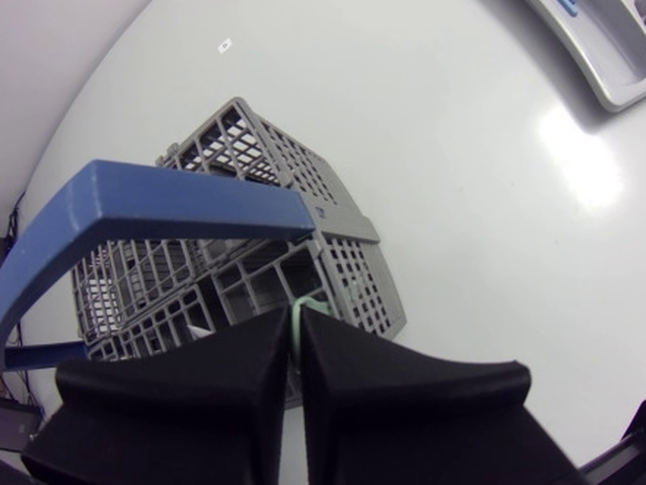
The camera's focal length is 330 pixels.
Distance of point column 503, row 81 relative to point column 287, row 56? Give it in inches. 7.8
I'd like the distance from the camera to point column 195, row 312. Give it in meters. 0.163
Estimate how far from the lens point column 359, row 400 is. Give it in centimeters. 3.8
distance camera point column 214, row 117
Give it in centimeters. 15.8
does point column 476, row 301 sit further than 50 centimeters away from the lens nope
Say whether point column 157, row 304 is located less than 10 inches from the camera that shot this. yep
